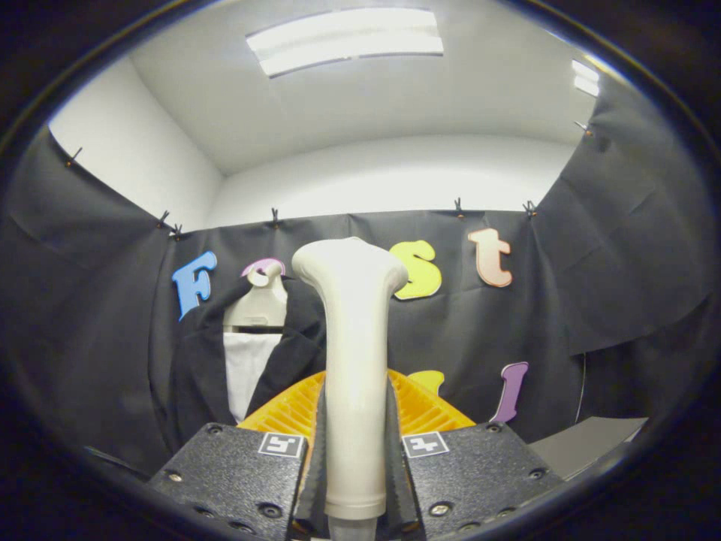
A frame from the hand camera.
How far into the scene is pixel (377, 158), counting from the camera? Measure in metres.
1.771
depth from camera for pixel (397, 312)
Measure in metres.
0.791
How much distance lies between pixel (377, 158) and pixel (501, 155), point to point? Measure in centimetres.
108.3
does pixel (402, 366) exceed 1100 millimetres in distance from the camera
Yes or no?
no
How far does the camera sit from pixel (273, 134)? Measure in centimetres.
173.5
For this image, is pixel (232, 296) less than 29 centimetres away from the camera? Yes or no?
no
